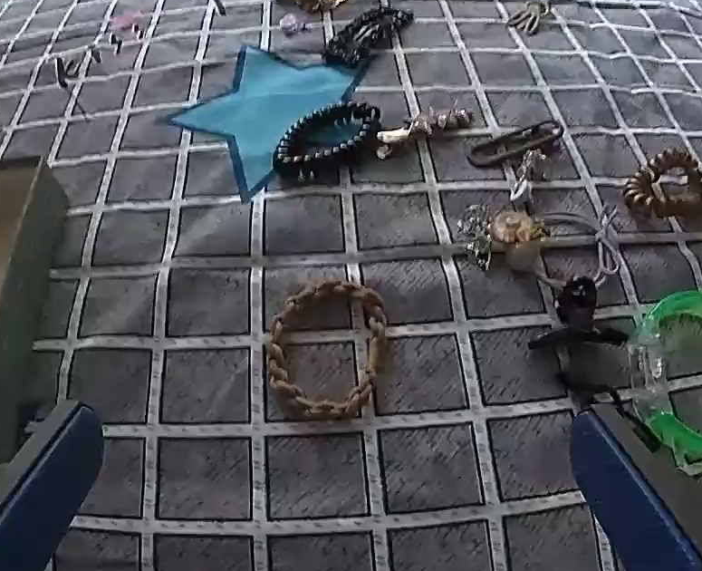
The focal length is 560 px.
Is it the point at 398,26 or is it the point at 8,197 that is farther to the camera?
the point at 398,26

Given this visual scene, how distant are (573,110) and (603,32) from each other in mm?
109

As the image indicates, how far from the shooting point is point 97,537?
0.604 feet

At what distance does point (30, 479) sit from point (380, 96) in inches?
11.00

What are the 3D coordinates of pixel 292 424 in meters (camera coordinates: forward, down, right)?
(0.211, 0.054, -0.022)

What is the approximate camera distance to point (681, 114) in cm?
30.7

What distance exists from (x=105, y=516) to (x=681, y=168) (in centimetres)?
32.6

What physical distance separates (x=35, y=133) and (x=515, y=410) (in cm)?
31.2

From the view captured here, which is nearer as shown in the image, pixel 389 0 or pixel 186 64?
pixel 186 64

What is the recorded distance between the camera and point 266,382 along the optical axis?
22.0cm

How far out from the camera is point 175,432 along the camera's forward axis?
0.208m

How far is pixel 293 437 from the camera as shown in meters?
0.208

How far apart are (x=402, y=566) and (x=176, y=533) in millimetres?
83

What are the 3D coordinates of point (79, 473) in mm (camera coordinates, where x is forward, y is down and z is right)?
(96, 38, -53)

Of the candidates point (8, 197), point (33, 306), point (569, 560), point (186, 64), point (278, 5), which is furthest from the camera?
point (278, 5)

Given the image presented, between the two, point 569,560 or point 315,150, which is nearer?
point 569,560

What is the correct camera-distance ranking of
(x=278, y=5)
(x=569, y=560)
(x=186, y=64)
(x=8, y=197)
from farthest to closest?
(x=278, y=5) → (x=186, y=64) → (x=8, y=197) → (x=569, y=560)

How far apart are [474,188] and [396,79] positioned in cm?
9.5

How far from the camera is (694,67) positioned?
33.5cm

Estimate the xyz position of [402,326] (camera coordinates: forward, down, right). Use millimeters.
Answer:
(232, 17, 21)

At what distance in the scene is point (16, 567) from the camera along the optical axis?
0.070 meters

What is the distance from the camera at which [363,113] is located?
29.3 centimetres

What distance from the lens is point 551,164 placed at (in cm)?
28.2
